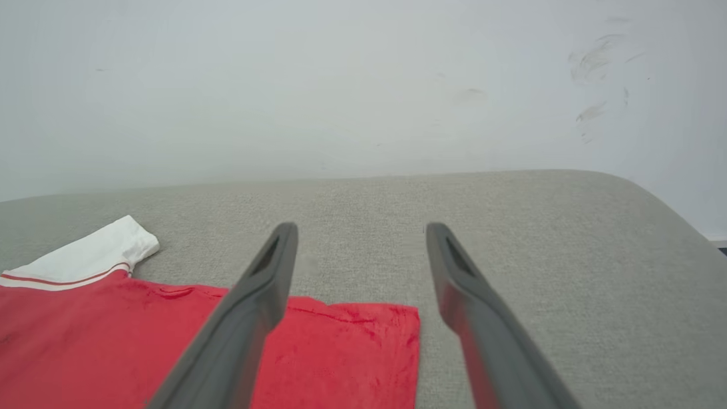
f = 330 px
how much farther the spot at (191, 100) is than the garment seen at (100, 356) (centimetres): 34
which nearer the spot at (660, 290) or the spot at (124, 268): spot at (660, 290)
the garment seen at (100, 356)–the spot at (124, 268) distance (centimetres): 9
the spot at (359, 303) distance from lens (centimetres): 26
depth to the spot at (641, 64) (centimetres): 51
deeper of the spot at (116, 130) and the spot at (37, 331): spot at (116, 130)
est. distance the spot at (359, 303) to the spot at (37, 331) (centimetres): 29
